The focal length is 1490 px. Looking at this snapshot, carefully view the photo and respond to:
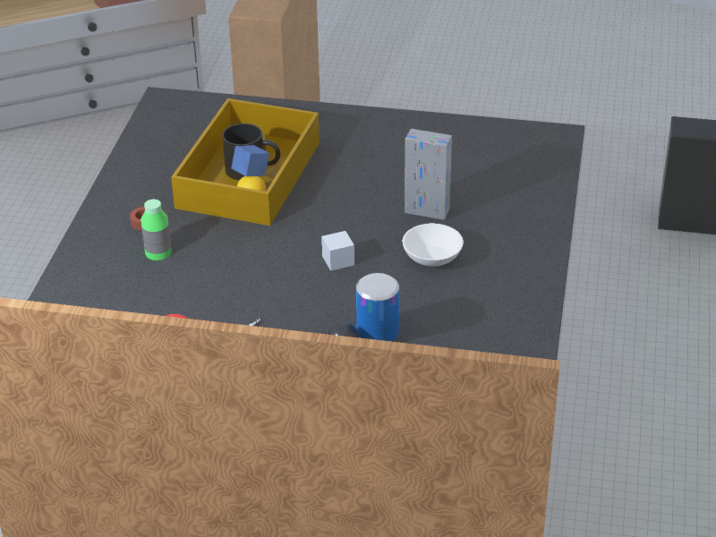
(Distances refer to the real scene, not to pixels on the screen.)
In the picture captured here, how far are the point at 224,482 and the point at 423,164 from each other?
722 millimetres

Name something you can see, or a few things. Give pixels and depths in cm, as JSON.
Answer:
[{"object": "bowl", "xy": [432, 244], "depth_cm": 282.2}, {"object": "block", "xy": [337, 251], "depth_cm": 275.0}]

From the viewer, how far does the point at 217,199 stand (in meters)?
2.88

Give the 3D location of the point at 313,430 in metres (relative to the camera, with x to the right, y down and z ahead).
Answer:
(-0.072, 0.264, 2.427)

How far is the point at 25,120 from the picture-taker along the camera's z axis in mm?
4736

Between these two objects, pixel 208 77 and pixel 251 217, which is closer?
pixel 251 217

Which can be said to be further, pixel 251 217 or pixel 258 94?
pixel 258 94

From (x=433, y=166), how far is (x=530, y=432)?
26.47 inches

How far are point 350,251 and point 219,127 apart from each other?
49.0cm

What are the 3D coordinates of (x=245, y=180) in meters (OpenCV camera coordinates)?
(-0.219, -0.172, 2.907)

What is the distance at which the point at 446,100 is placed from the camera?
4859mm

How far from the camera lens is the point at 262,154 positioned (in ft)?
9.53

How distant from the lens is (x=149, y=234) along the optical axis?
2.77m

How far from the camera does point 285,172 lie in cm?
291.6

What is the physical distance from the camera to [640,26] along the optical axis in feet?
17.15

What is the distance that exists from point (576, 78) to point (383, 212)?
2.22 meters

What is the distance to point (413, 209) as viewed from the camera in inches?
114.16

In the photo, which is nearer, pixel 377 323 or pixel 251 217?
pixel 377 323
